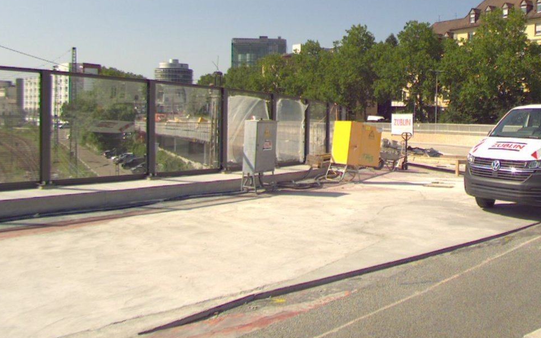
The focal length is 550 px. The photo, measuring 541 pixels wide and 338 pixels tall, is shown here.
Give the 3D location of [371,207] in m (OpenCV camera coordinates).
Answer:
(1.81, 0.67, 9.77)

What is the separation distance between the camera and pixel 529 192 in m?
8.61

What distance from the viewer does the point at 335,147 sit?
13932 millimetres

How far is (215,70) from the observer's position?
24.1 m

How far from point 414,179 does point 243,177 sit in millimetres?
5686

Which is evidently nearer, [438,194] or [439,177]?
[438,194]

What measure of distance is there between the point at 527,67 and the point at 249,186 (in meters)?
62.6

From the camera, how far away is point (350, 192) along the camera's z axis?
1164 cm

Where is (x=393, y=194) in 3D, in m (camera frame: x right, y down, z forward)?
(2.59, 0.53, 11.45)

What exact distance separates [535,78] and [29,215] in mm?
69198

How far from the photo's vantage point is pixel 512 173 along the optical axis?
8.76 meters

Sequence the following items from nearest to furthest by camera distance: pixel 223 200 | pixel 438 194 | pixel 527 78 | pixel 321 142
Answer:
pixel 223 200
pixel 438 194
pixel 321 142
pixel 527 78

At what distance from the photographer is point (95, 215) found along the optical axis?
8.57 meters

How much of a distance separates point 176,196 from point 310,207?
99.6 inches

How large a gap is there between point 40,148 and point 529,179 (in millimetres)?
7838

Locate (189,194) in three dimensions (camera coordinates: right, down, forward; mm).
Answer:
(-1462, 428, 10650)

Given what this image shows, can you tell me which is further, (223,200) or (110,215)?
(223,200)

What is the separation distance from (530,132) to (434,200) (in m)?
2.36

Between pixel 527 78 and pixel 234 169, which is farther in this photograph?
pixel 527 78

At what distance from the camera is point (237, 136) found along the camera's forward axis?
42.5 feet

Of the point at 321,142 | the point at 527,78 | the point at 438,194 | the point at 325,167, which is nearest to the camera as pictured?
the point at 438,194

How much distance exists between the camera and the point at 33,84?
29.9ft

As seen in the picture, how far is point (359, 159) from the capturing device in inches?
534
